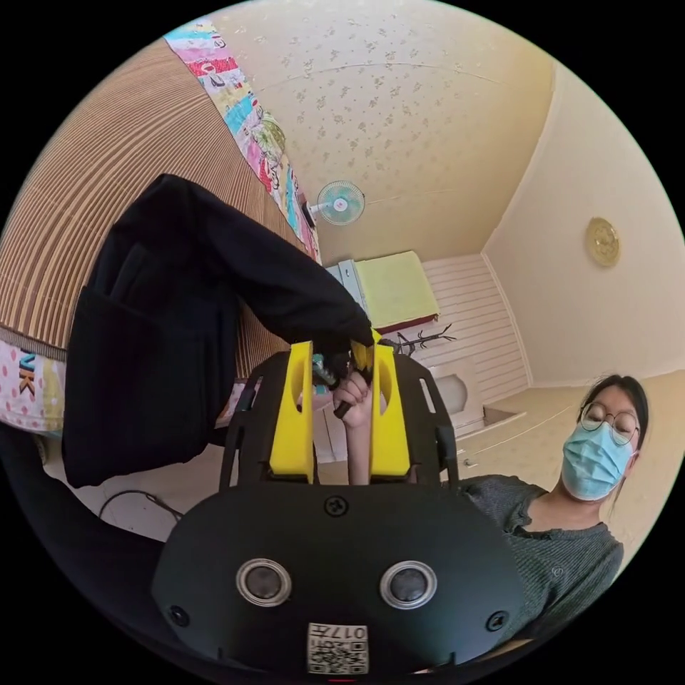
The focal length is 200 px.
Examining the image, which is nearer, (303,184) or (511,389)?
(303,184)

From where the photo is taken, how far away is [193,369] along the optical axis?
22.5 cm

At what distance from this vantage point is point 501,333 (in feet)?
8.976

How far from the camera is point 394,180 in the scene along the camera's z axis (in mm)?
1517

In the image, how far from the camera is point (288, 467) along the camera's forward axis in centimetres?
6.1

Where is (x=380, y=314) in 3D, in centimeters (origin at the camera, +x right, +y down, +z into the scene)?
(44.7, -45.5, 253.3)

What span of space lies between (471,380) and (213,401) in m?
3.290

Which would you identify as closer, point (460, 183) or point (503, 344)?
point (460, 183)

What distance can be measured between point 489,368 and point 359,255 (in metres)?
2.615

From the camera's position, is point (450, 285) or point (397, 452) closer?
point (397, 452)

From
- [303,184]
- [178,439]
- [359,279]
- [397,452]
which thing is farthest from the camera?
[359,279]

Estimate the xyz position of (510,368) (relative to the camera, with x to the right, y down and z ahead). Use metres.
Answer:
(2.696, 0.306, 2.633)

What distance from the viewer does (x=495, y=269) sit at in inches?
107.84

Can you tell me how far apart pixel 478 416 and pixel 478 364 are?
0.813 meters

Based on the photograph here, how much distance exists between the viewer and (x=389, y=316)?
252.6 cm

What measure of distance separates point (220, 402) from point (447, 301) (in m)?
3.309

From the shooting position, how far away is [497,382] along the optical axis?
2636 mm

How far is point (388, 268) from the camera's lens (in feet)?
8.600

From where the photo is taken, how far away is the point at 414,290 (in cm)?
255.8

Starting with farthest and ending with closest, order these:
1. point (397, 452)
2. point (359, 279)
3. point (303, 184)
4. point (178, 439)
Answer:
point (359, 279), point (303, 184), point (178, 439), point (397, 452)

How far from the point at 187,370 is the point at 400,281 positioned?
2.727m

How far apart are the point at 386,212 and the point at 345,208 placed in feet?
2.503

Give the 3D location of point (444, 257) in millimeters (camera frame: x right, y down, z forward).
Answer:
(1694, -1570, 2989)
